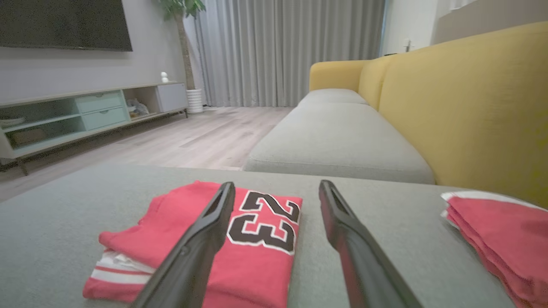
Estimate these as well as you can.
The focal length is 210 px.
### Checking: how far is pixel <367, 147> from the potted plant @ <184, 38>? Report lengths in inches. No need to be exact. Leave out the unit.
131

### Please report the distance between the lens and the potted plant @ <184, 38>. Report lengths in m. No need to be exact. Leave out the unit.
2.95

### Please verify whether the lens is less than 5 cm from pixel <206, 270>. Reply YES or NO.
NO

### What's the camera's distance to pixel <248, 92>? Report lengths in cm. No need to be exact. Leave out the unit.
370

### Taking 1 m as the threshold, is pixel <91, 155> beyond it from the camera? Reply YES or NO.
YES

